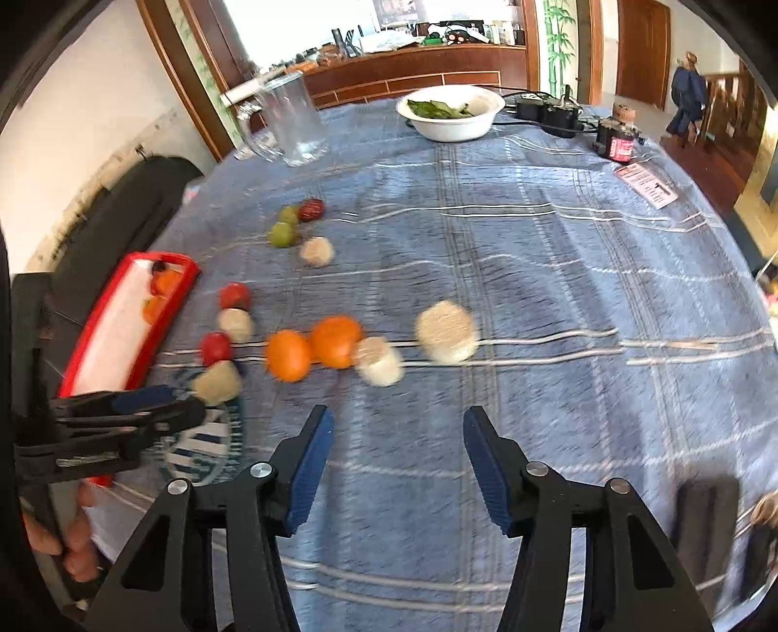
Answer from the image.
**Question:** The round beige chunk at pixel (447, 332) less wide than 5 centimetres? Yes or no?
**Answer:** yes

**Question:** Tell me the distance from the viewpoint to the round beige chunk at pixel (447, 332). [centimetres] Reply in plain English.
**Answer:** Looking through the camera, the round beige chunk at pixel (447, 332) is about 17.7 centimetres away.

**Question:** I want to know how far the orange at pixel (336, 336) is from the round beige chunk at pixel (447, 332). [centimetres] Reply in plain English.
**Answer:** The direct distance between the orange at pixel (336, 336) and the round beige chunk at pixel (447, 332) works out to 7.0 centimetres.

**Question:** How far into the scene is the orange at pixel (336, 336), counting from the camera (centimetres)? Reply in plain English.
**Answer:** The distance from the camera to the orange at pixel (336, 336) is 19.0 centimetres.

